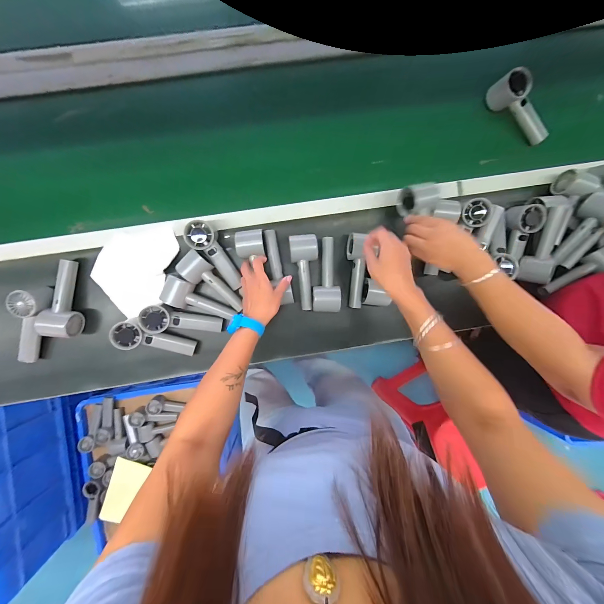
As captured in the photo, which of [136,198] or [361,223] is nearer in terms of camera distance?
[361,223]

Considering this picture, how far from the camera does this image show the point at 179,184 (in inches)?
36.55

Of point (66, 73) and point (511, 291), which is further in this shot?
point (66, 73)

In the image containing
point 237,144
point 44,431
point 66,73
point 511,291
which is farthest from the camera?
point 44,431

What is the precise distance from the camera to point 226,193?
941mm

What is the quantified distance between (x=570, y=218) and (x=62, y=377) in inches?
45.24

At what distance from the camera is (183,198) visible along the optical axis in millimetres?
963

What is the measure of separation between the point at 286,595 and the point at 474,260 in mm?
474

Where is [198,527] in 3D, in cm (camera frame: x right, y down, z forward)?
(-6.3, 13.6, 16.1)

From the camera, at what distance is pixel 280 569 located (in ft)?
0.578

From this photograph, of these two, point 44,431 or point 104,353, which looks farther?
point 44,431

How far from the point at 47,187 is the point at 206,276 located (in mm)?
747

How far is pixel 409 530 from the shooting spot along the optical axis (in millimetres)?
166

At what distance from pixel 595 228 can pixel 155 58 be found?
999 millimetres

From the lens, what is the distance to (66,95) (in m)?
0.624

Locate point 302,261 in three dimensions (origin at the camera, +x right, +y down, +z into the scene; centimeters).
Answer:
(0.1, -8.5, 55.5)

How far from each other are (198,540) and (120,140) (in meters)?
0.973

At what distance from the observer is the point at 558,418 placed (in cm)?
64.8

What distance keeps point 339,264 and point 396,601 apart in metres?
0.545

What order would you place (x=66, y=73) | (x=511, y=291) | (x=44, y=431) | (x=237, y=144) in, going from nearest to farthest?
(x=511, y=291)
(x=66, y=73)
(x=237, y=144)
(x=44, y=431)

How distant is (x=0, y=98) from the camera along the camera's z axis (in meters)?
0.625

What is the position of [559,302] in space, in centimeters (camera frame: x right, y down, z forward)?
(57.1, 0.1, 58.9)

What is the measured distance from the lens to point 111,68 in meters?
0.561
